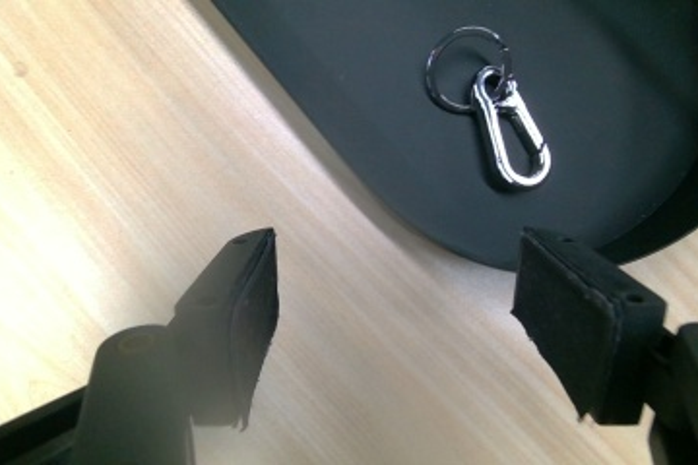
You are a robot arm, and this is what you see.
What does the silver carabiner clip seen at (x=495, y=95) measure across?
2.0 cm

Work out how long the silver carabiner clip seen at (x=495, y=95) is.
4.8 cm

How far does the silver carabiner clip seen at (x=495, y=95) lie from the point of view of this shot?
16.1 cm

